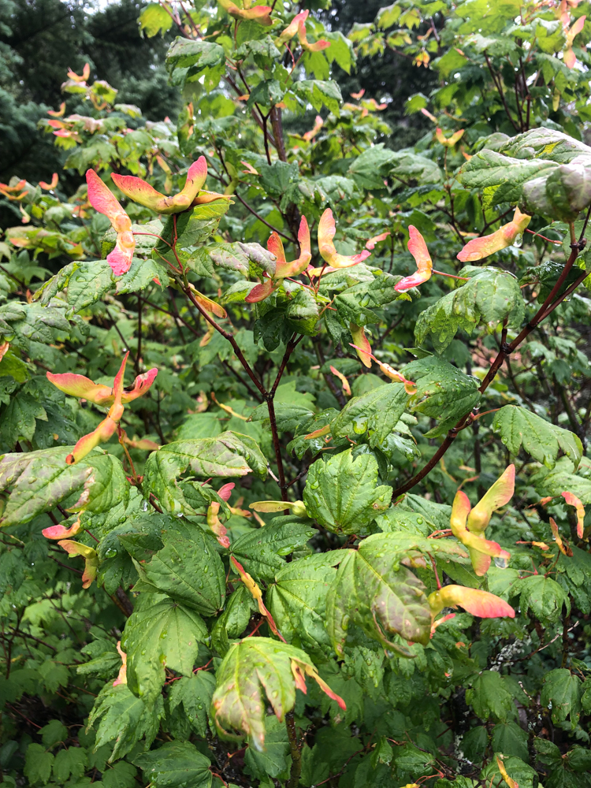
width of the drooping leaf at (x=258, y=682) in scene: 52 millimeters.
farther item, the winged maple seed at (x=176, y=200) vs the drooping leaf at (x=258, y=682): The winged maple seed.
